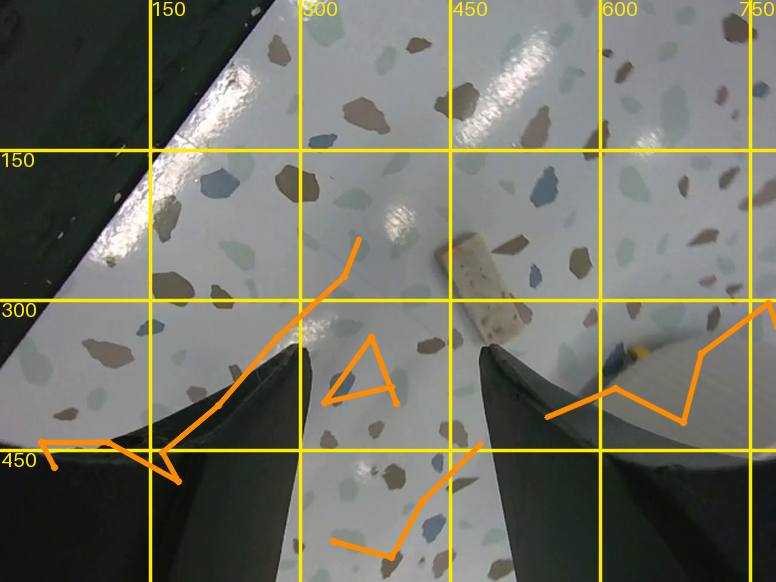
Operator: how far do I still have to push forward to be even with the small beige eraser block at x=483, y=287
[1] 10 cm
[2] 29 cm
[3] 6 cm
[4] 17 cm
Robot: [3]
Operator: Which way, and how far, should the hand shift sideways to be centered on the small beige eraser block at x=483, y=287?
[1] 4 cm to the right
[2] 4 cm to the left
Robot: [1]
